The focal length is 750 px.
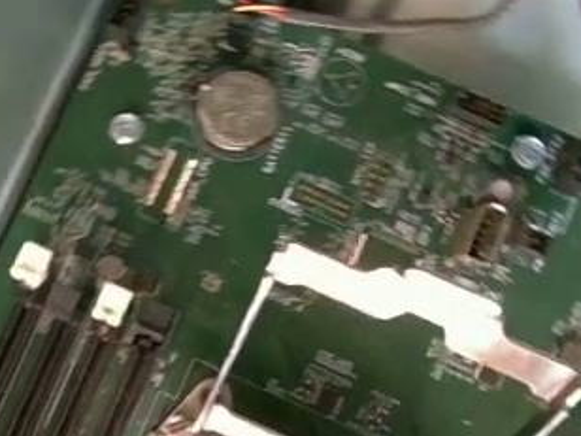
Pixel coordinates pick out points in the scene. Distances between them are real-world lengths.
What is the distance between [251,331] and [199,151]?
0.152 feet

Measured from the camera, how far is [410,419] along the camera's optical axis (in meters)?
0.182

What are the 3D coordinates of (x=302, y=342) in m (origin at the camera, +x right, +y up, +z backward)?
(0.003, -0.031, -0.182)

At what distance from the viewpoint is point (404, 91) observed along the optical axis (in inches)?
7.64

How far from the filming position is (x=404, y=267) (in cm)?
18.7

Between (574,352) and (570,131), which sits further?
(570,131)

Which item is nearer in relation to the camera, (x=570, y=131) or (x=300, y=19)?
(x=300, y=19)

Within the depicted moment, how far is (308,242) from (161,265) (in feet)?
0.121

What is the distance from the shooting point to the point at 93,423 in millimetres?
171

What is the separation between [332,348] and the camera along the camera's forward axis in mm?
183

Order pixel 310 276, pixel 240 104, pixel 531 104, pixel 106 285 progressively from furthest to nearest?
1. pixel 531 104
2. pixel 240 104
3. pixel 106 285
4. pixel 310 276

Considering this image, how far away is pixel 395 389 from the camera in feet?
0.600

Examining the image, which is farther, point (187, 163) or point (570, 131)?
point (570, 131)

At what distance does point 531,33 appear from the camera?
214 millimetres

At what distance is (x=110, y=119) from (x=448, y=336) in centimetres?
10.0

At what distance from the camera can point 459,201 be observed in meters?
0.191

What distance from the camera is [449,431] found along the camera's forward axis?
0.183 meters

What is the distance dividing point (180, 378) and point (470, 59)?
116mm

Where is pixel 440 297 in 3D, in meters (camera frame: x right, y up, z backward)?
(0.026, -0.014, -0.132)

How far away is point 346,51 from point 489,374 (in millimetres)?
88

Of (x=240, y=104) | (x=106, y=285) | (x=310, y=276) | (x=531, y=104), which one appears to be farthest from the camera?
(x=531, y=104)

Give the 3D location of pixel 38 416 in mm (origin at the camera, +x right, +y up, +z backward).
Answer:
(-60, -47, -170)

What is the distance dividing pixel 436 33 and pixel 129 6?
8.3cm
